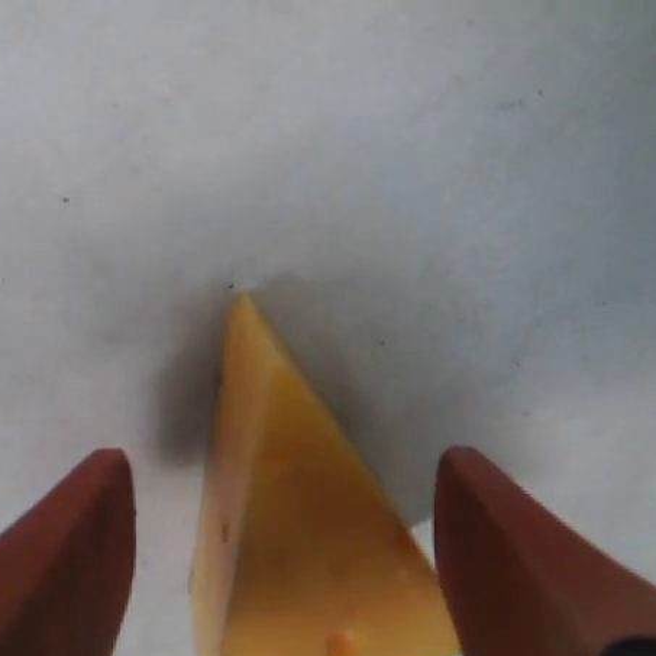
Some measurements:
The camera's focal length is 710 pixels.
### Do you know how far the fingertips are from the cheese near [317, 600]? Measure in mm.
~16 mm

